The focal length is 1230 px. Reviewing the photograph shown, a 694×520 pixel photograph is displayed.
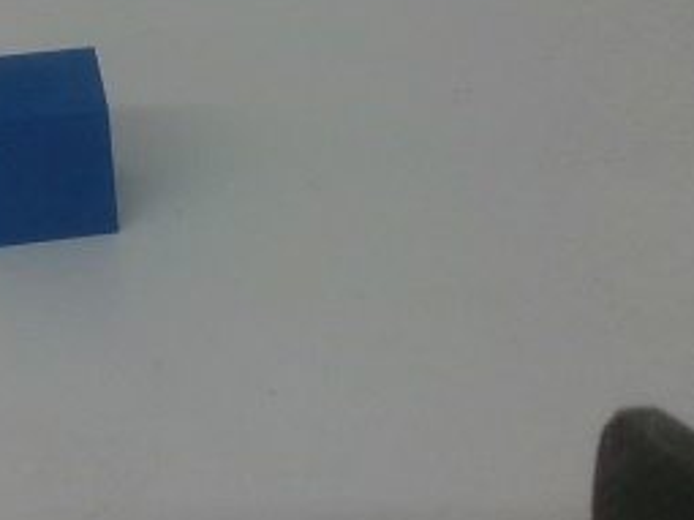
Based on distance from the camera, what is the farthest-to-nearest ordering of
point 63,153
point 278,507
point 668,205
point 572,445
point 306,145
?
point 306,145 → point 668,205 → point 63,153 → point 572,445 → point 278,507

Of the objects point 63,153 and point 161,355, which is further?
point 63,153

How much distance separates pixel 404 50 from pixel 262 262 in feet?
0.617

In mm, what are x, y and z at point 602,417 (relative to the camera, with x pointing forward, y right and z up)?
(373, 73, -45)

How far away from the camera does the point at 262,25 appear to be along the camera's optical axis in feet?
2.003

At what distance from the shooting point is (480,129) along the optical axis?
521mm

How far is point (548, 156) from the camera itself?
0.501 metres

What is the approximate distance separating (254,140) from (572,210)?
0.132m

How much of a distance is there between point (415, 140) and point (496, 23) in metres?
0.129

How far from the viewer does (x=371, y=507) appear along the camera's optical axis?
33.9 centimetres

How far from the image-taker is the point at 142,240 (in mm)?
447

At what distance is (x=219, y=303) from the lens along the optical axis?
1.366 feet

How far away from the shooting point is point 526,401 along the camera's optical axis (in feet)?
1.239

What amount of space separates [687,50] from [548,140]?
0.114 metres

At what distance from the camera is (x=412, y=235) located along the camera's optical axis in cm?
45.3

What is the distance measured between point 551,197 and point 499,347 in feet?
0.314

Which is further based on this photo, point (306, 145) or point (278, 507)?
point (306, 145)

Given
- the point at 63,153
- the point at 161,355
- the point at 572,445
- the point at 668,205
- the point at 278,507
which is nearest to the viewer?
the point at 278,507

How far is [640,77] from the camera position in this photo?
1.848 ft

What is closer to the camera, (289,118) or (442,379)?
(442,379)

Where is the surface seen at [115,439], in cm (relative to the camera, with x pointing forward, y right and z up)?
(35.9, -6.8, -5.3)

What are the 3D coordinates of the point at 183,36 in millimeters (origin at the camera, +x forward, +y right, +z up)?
(601, -80, 110)

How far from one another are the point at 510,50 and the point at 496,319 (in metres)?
0.211
